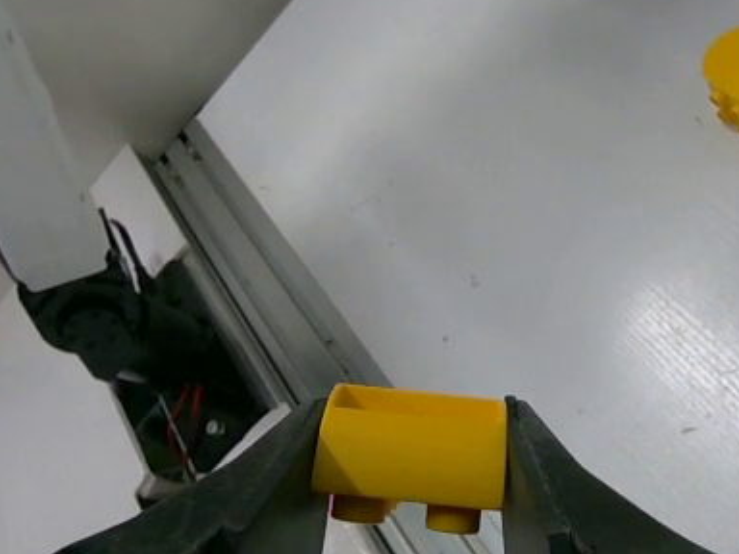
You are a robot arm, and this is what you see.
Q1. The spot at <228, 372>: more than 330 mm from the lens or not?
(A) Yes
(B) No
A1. A

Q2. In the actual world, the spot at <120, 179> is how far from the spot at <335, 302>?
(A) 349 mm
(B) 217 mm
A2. A

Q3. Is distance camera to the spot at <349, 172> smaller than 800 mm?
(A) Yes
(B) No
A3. A

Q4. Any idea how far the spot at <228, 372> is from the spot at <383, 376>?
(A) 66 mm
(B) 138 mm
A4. B

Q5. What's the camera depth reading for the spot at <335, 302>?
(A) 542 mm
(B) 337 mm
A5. A

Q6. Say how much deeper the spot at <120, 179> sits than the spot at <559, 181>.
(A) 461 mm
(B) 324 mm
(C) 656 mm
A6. B

